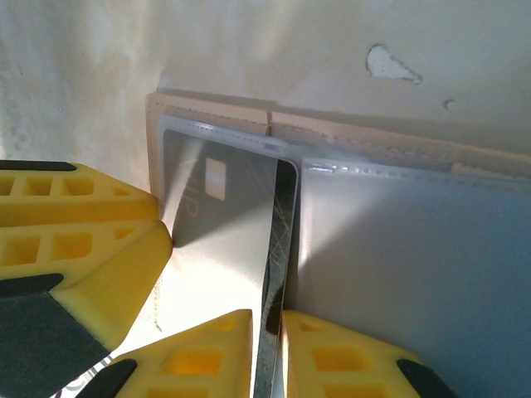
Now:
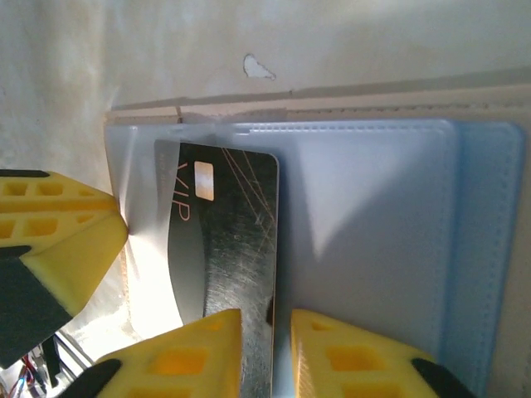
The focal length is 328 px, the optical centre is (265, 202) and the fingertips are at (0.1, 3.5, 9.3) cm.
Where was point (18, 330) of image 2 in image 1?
[47, 370]
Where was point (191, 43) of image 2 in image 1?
[281, 26]
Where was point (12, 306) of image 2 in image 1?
[39, 345]
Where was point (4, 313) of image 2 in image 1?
[28, 353]
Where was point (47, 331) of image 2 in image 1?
[80, 369]
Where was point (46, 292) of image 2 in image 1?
[81, 328]
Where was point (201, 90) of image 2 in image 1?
[291, 89]
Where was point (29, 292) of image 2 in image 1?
[61, 329]
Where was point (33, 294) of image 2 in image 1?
[66, 331]
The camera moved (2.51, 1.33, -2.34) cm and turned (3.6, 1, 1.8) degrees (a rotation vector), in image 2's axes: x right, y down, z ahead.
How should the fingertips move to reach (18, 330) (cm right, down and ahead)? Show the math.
Same point in image 1: (47, 370)
Lens distortion: small
With the camera's turn undone = (47, 370) rotated by (-3.6, -1, -1.8) degrees = (37, 406)
Shift in y = 406 - 330 = 76 px
Pixels from centre = 406 - 202 = 204 px
Depth = (focal length * move down - pixels from centre * move ahead) / shift = (328 * 1.33 - 204 * (-2.34)) / 76 = (436.24 - (-477.36)) / 76 = 913.6 / 76 = 12.0 cm
Right of the camera ~ -9.2 cm
Down from the camera ~ 4.8 cm
Offset = (right, down, depth) - fingertips = (-9.2, 4.8, 12.0) - (0.1, 3.5, 9.3) = (-9.3, 1.3, 2.7) cm
Between the fingers? no
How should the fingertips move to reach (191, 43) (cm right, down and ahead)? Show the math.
Same point in image 1: (281, 26)
Lens distortion: small
With the camera's turn undone = (281, 26) rotated by (-3.6, -1, -1.8) degrees = (270, 51)
Shift in x = 270 - 191 = 79 px
Pixels from centre = 270 - 265 = 5 px
Depth = (focal length * move right - pixels from centre * move ahead) / shift = (328 * 2.51 - 5 * (-2.34)) / 79 = (823.28 - (-11.7)) / 79 = 834.98 / 79 = 10.6 cm
Right of the camera = (x - centre x) * depth / focal length = (191 - 265) * 10.6 / 328 = -2.4 cm
Down from the camera = (y - centre y) * depth / focal length = (43 - 202) * 10.6 / 328 = -5.1 cm
Offset = (right, down, depth) - fingertips = (-2.4, -5.1, 10.6) - (0.1, 3.5, 9.3) = (-2.5, -8.6, 1.3) cm
Between the fingers? no
